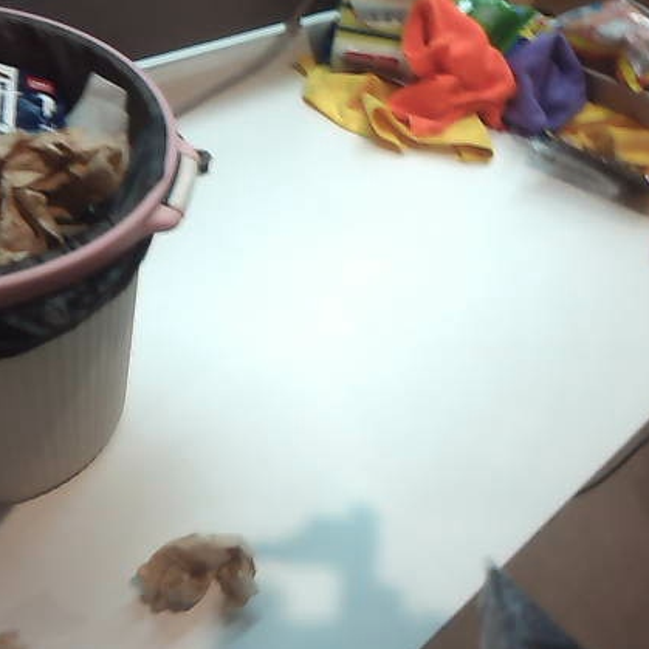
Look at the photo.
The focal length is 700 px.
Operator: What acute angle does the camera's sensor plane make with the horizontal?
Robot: ~42 deg
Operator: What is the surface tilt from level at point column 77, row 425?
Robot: ~84 deg
